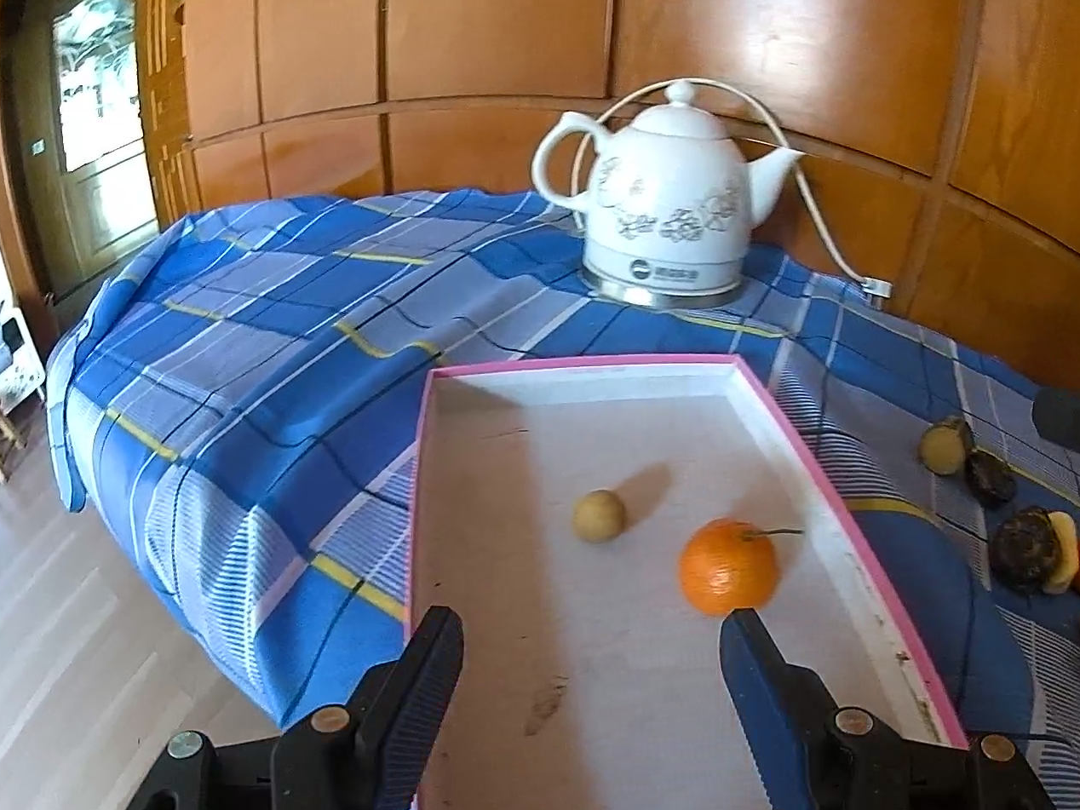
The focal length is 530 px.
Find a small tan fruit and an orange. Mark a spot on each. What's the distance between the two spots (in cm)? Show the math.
Small tan fruit: at (599, 515), depth ≈ 22.6 cm
Orange: at (728, 568), depth ≈ 19.3 cm
Offset in the image plane ≈ 5.2 cm
Depth offset = 22.6 - 19.3 = 3.3 cm
Straight-line distance = sqrt(offset in the image plane^2 + depth offset^2) = sqrt(5.2^2 + 3.3^2) = 6.2 cm
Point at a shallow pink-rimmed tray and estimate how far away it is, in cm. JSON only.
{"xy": [679, 722], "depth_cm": 17.8}
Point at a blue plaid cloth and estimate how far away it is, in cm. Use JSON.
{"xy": [271, 328], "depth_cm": 39.3}
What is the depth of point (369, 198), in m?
0.67
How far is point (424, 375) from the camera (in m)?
0.32
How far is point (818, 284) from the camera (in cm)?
51.6
